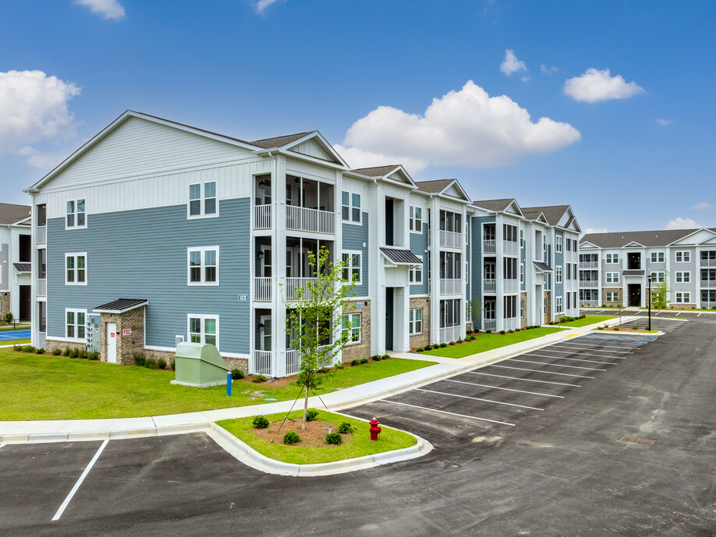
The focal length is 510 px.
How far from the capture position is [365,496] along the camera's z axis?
34.1ft

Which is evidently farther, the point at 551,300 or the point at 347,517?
the point at 551,300

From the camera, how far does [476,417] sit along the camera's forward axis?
16.8 metres

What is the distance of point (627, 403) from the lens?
18576 millimetres

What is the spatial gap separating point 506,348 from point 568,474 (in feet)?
70.8

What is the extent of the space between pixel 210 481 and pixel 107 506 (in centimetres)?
202

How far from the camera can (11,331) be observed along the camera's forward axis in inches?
1808

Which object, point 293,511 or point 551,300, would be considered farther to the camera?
point 551,300

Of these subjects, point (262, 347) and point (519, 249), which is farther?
point (519, 249)

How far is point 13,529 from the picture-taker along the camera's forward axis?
9066 mm

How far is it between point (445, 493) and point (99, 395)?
14723 mm

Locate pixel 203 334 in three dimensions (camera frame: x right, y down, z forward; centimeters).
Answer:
(-742, 319, 2489)

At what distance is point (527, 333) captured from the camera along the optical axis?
42.4m

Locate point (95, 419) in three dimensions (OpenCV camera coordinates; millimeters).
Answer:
(-8184, 4713, 16261)

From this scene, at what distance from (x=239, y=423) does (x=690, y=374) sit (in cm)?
2156

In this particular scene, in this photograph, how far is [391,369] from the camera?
990 inches

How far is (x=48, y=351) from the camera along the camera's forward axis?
31.8 metres

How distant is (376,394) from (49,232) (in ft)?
82.2

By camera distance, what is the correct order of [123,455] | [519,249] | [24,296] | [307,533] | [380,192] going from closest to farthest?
1. [307,533]
2. [123,455]
3. [380,192]
4. [519,249]
5. [24,296]

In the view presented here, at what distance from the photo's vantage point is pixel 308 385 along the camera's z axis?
15.0m

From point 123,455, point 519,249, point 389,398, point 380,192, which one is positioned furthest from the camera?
point 519,249

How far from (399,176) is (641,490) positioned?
22.6 m

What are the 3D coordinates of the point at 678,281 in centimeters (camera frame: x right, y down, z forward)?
(4884, 196, 7561)
